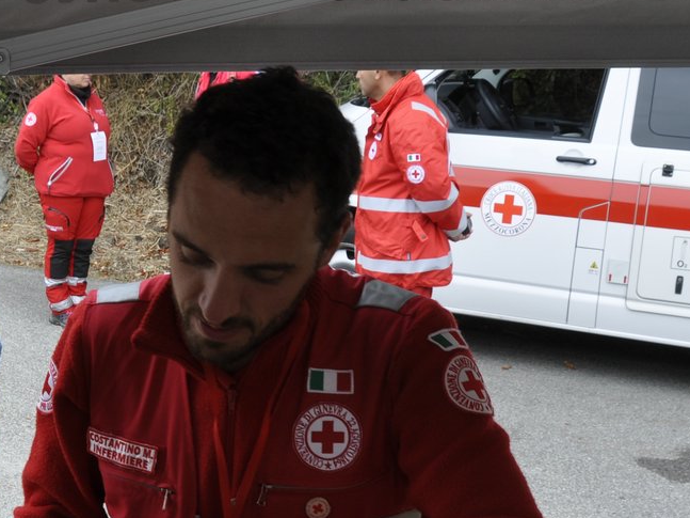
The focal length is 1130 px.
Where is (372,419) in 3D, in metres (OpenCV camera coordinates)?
(0.05, 0.28, 1.97)

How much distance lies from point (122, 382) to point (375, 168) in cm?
459

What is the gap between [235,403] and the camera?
6.40 feet

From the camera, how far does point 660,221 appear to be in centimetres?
749

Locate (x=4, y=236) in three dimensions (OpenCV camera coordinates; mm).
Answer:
(-3709, -263, 12067)

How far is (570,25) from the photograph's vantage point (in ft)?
8.30

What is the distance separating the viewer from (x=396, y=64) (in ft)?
8.53

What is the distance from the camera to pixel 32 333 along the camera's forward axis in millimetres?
8577

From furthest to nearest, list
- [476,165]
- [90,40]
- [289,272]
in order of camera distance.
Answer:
[476,165] > [90,40] > [289,272]

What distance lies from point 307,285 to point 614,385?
6.59m

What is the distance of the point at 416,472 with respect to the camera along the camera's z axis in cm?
193

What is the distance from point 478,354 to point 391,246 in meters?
2.27

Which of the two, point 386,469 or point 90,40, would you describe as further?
point 90,40

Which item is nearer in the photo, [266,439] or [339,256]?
[266,439]

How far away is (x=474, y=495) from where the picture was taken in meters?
1.85

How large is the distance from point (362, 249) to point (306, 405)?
15.5 feet

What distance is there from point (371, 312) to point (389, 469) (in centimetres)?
28

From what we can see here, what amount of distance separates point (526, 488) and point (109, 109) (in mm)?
12323

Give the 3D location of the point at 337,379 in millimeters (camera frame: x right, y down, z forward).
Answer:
(-14, 209, 1971)

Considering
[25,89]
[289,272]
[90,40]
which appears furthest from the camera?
[25,89]

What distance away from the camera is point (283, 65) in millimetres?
2520

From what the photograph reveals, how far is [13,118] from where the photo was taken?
14633 mm

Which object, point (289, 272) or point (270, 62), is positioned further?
point (270, 62)
